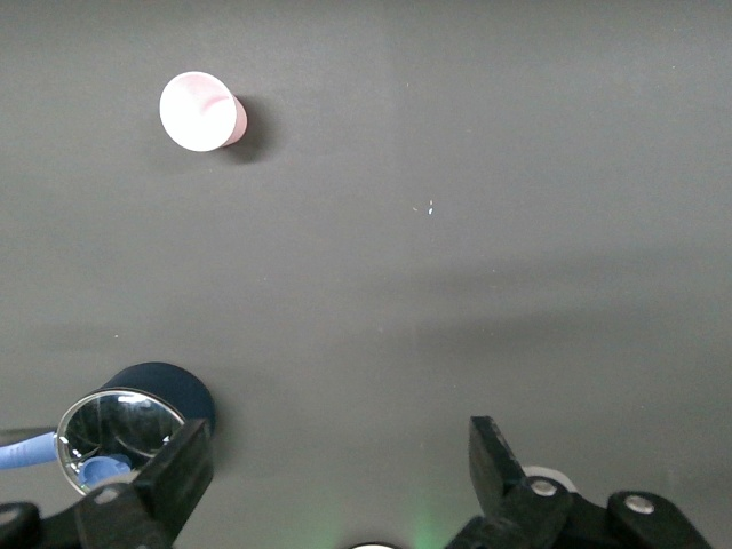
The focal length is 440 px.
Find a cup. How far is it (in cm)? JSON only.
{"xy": [201, 114], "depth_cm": 46.8}
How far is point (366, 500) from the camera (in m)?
0.655
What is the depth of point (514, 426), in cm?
62.2
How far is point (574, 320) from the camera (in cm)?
58.4
